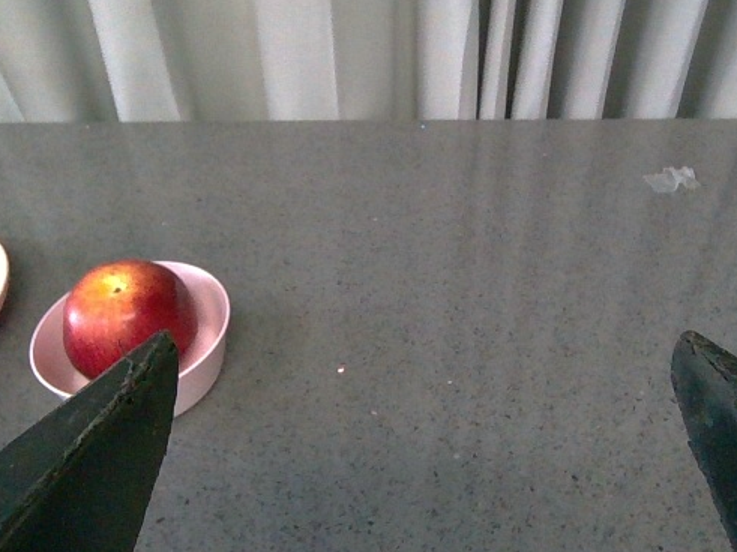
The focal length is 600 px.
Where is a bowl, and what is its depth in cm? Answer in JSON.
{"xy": [209, 332], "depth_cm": 39.9}
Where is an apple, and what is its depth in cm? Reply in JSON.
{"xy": [123, 312], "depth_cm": 34.4}
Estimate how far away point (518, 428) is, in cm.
36.1
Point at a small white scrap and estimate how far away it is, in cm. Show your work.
Pixel: (670, 180)
Edges: (644, 180), (697, 180)
Size in pixels = 697 − 644 = 53 px
True size ≈ 5.4 cm
Depth = focal length × true size ÷ size in pixels = 600 × 5.4 ÷ 53 = 61.1 cm
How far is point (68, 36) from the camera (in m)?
0.708
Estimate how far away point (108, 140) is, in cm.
69.6
